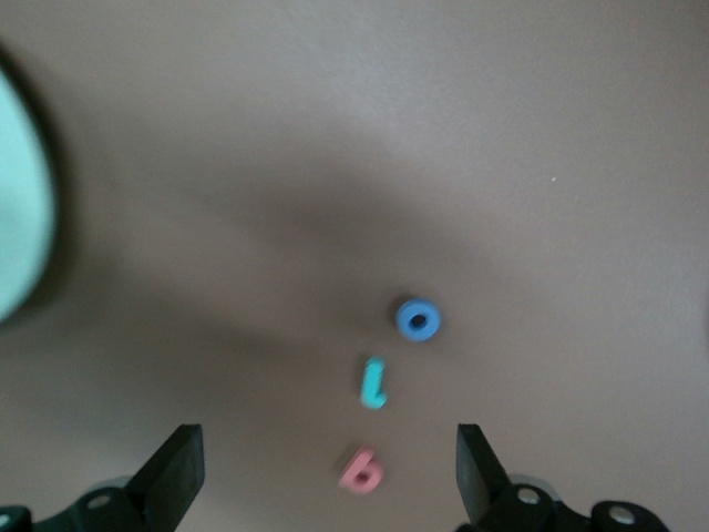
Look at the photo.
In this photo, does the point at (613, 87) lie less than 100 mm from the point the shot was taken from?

nope

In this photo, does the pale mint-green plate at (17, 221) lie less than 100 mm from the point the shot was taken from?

nope

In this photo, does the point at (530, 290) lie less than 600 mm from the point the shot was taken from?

yep

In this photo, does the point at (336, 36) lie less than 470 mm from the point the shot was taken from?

yep

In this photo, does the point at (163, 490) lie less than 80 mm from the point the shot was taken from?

nope

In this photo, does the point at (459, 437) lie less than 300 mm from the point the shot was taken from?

yep

